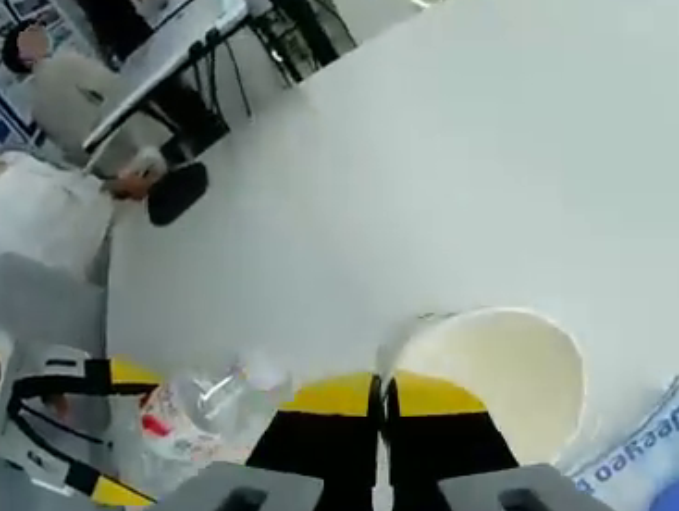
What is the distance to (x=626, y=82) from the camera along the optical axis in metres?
0.258

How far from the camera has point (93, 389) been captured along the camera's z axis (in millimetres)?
244

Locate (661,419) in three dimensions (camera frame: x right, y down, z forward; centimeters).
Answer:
(15.4, 9.1, 13.2)

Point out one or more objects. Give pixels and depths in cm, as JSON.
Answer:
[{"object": "bottle", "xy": [204, 404], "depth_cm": 23.4}]

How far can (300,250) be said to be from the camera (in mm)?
333

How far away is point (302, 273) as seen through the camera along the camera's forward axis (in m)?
0.319

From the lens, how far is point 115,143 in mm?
1333

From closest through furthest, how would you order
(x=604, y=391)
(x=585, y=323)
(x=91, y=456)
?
(x=604, y=391) → (x=585, y=323) → (x=91, y=456)

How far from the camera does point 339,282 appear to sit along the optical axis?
0.977 ft

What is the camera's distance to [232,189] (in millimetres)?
431

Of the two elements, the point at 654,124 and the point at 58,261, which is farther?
the point at 58,261

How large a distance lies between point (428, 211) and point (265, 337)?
0.161 meters

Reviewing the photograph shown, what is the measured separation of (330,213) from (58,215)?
28.26 inches

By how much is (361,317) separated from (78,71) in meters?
1.690

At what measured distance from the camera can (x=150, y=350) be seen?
35.4 cm

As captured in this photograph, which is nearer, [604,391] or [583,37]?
[604,391]

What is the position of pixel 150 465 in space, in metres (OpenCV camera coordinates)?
(-0.169, 0.193, 0.282)

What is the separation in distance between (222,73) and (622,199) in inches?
71.22
